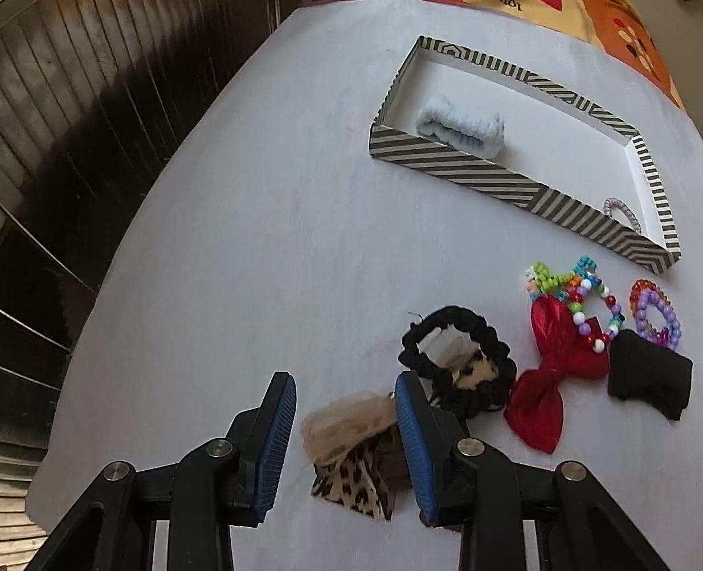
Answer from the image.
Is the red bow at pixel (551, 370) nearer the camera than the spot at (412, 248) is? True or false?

true

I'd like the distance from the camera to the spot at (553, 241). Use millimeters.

265 mm

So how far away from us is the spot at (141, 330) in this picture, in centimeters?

21.1 cm

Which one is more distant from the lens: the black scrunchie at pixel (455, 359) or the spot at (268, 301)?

the spot at (268, 301)

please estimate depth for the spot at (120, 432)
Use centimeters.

17.9 cm

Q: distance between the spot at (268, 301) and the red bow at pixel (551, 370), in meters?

0.192 m

